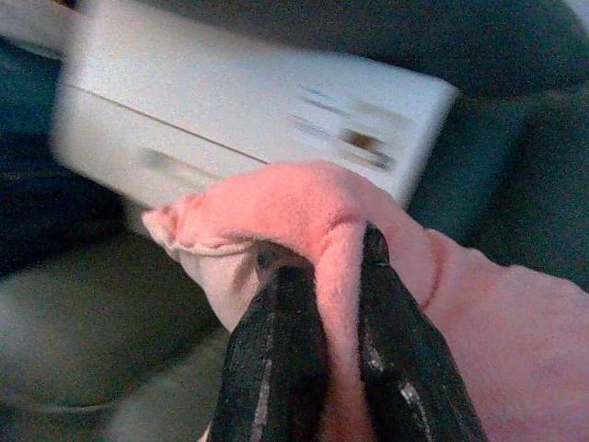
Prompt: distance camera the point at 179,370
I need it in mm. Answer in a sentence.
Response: Seen from the camera, the point at 179,370 lies at a depth of 344 millimeters.

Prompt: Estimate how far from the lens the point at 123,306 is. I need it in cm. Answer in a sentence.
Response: The z-distance from the camera to the point at 123,306 is 38.3 centimeters.

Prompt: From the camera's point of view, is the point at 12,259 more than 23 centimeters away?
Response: yes

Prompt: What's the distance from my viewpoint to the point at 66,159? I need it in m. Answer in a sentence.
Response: The point at 66,159 appears at a camera distance of 0.396 meters.

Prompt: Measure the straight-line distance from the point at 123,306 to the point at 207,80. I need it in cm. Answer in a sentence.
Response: Going straight from the point at 123,306 to the point at 207,80 covers 24.0 centimeters.

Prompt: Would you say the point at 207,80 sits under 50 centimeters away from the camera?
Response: yes

